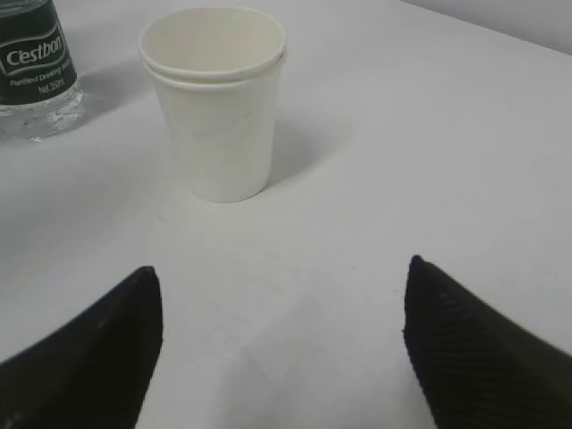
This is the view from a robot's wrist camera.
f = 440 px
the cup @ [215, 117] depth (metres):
0.204
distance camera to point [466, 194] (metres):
0.265
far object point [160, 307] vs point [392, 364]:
point [392, 364]
